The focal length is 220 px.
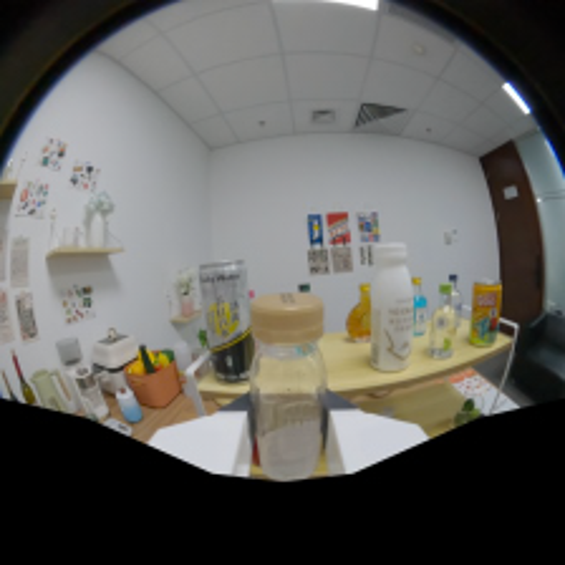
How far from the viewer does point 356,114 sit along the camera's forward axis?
152.2 cm

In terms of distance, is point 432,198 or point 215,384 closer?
point 215,384

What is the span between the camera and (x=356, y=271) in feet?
6.562

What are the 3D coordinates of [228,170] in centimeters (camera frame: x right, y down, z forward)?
(-57.0, -119.6, 204.7)

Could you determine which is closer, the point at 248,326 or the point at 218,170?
the point at 248,326

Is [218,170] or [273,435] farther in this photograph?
[218,170]

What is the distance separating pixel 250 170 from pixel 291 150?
46.8 centimetres

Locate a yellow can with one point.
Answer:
(485, 314)

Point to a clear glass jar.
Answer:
(288, 407)

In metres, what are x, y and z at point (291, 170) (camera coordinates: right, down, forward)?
(0.086, -1.130, 1.983)

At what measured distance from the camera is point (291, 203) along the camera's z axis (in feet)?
6.602

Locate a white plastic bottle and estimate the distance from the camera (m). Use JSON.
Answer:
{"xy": [392, 306], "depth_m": 0.214}

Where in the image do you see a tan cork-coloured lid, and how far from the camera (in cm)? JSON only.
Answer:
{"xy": [286, 316], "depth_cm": 8.4}

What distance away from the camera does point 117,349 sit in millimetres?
623

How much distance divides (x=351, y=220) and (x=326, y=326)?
3.434 ft

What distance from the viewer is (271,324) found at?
8.5cm

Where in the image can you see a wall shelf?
[84, 250]

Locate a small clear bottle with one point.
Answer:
[440,324]

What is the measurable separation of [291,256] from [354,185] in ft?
3.112

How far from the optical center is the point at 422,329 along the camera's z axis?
30.7cm

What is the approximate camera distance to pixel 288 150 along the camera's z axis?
1965mm

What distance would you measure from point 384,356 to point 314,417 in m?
0.165

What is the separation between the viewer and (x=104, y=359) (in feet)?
1.916
